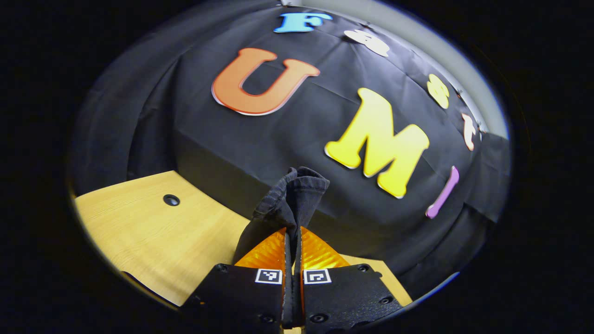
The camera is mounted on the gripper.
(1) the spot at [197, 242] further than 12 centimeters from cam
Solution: yep
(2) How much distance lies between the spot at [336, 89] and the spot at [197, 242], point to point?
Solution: 58 centimeters
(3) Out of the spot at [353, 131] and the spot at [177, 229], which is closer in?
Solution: the spot at [177, 229]
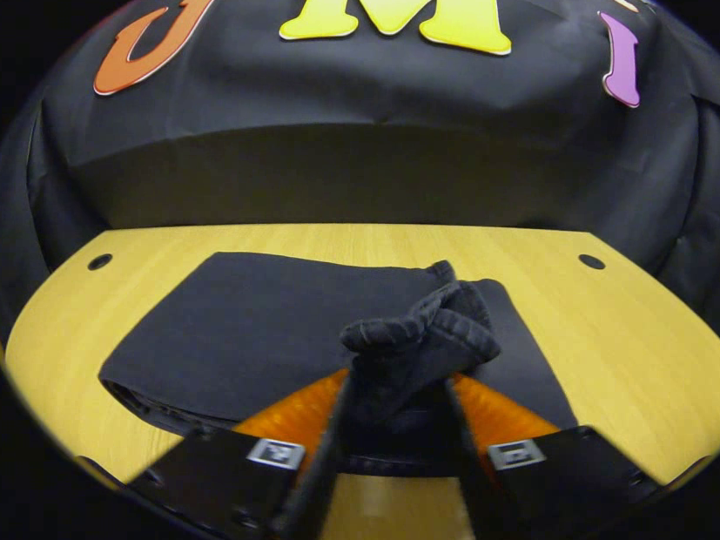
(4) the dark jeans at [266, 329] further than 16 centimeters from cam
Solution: yep
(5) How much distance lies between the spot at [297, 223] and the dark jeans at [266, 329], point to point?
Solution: 26 centimeters
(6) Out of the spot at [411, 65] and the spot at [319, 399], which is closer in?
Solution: the spot at [319, 399]
